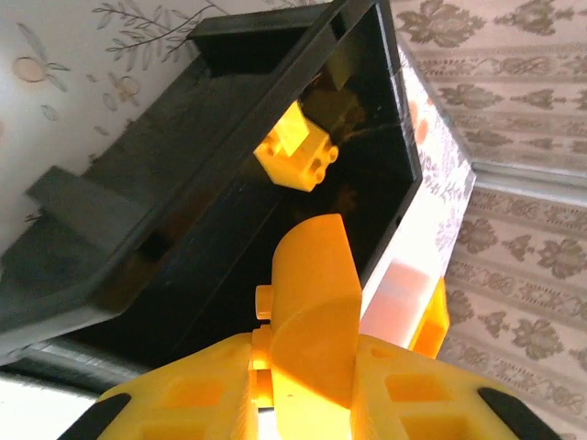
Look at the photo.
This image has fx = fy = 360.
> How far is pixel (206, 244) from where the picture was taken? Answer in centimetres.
19.7 cm
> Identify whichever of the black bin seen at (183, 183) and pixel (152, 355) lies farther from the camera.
pixel (152, 355)
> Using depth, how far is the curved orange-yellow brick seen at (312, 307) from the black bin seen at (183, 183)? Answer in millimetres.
44 mm
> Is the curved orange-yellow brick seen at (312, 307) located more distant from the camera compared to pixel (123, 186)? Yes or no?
no
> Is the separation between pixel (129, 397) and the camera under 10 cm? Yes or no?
yes
